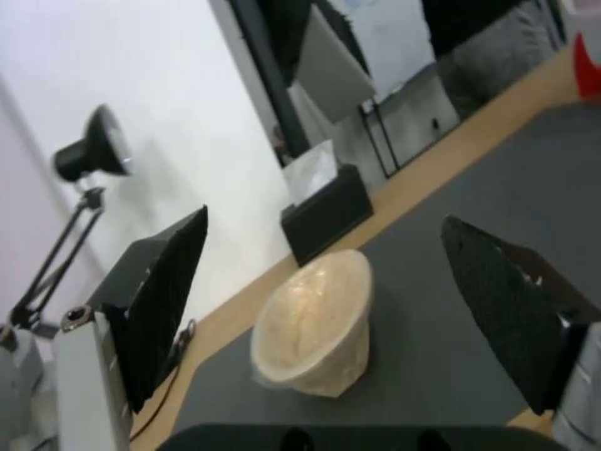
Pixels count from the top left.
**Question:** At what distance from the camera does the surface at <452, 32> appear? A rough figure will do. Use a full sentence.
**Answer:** The surface at <452, 32> has a depth from the camera of 1103mm.

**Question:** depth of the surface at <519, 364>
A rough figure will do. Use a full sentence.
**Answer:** Along the camera's viewing axis, the surface at <519, 364> is 83mm out.

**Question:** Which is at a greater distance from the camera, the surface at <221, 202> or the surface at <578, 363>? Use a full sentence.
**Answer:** Between the surface at <221, 202> and the surface at <578, 363>, the one lying at greater depth is the surface at <221, 202>.

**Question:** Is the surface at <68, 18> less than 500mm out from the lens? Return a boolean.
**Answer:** false

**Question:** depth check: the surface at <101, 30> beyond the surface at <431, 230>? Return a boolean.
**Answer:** true

